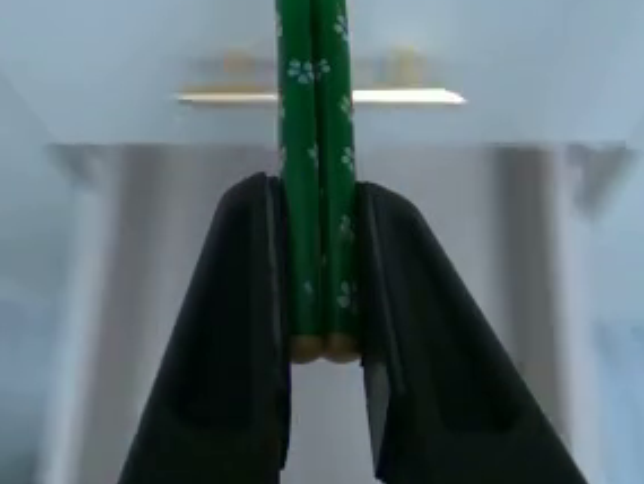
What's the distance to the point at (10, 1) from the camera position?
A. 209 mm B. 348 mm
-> B
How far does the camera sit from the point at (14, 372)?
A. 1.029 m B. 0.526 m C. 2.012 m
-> A
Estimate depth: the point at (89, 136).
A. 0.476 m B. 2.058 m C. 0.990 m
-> A
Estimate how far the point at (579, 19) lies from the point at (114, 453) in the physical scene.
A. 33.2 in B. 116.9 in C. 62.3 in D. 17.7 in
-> D
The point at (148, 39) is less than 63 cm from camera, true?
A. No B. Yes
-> B
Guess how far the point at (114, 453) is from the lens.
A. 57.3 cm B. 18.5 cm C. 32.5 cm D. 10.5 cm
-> A
